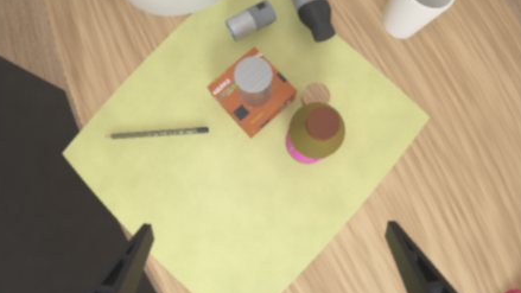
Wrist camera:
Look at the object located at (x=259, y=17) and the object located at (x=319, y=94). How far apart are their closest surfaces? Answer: around 99 millimeters
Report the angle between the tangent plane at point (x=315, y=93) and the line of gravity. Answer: around 90 deg
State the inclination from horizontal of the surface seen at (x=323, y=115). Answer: around 0 deg
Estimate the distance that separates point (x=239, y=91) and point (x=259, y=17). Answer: around 123 millimeters
